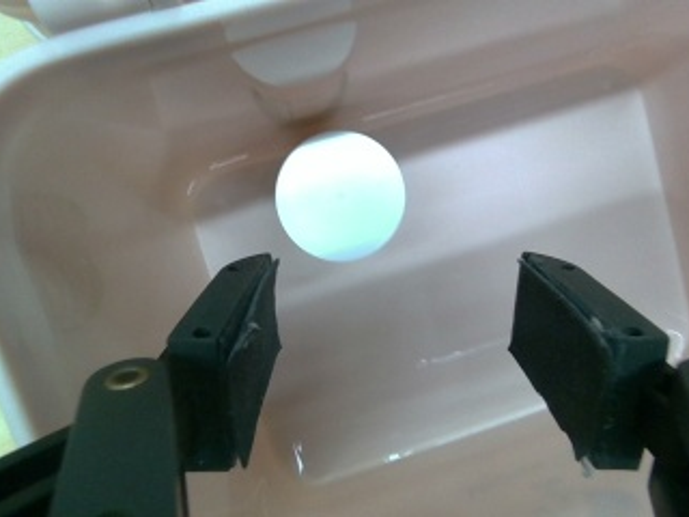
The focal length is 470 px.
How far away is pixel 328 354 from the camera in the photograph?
20.6cm

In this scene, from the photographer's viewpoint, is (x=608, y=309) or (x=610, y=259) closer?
(x=608, y=309)

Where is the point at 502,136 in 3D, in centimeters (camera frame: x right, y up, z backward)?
(6.9, 5.3, -20.2)

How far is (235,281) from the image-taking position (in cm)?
8.9

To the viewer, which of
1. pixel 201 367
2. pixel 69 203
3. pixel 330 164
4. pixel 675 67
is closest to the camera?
pixel 201 367

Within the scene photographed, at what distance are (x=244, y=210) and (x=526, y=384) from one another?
5.89 inches

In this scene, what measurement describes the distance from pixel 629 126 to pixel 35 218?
0.23m

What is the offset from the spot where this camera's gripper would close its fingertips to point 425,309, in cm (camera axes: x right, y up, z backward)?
(2.5, -1.5, -9.4)

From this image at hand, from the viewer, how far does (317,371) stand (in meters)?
0.21

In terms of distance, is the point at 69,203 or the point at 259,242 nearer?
the point at 69,203

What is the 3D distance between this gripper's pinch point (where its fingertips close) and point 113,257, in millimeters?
69

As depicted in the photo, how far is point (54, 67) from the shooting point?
70 mm

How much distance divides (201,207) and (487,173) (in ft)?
0.40

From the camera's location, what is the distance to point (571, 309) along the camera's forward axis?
8.0 cm

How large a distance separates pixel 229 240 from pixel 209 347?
0.13 m

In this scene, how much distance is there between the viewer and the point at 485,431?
0.705 feet

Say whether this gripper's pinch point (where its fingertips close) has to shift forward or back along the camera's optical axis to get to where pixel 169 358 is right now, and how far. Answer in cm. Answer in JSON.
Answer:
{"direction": "back", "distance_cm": 4.4}

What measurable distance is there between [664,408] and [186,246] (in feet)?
0.54

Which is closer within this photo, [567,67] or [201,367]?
[201,367]

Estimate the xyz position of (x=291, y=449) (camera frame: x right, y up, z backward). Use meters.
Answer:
(-0.024, -0.085, -0.209)

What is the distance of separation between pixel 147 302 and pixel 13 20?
0.476 ft

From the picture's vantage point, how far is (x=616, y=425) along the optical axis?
0.07 m

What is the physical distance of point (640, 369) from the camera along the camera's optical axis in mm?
70

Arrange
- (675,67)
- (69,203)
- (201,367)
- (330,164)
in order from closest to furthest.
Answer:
(201,367) → (69,203) → (330,164) → (675,67)

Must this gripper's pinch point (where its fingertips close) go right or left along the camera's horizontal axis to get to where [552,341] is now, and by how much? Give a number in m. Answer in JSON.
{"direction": "right", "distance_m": 0.028}

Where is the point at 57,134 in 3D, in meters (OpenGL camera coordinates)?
(-0.052, 0.023, -0.085)

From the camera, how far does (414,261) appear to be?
205mm
